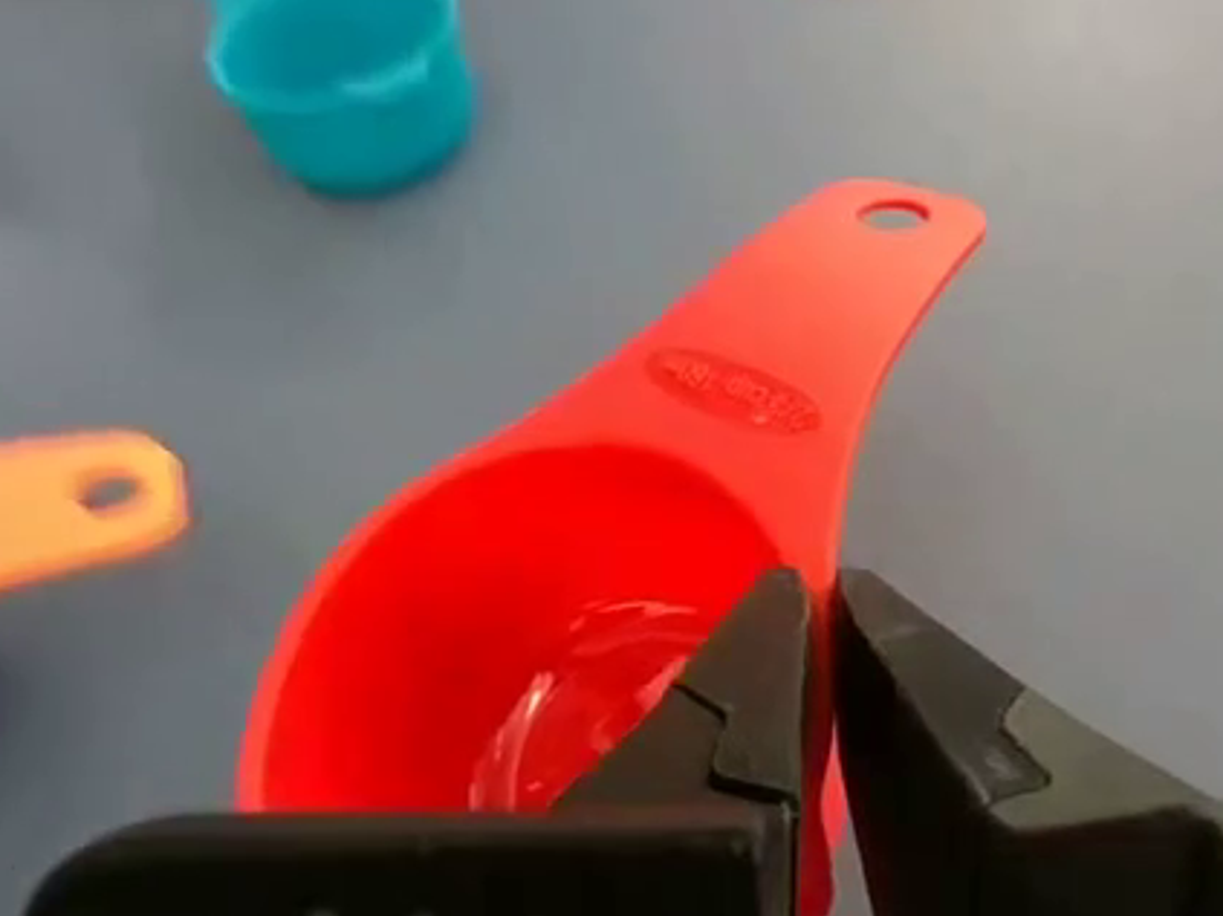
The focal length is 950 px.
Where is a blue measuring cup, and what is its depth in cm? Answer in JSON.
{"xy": [333, 108], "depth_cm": 25.4}
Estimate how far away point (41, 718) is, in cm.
20.4
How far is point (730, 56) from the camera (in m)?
0.316
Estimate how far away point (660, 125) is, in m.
0.299
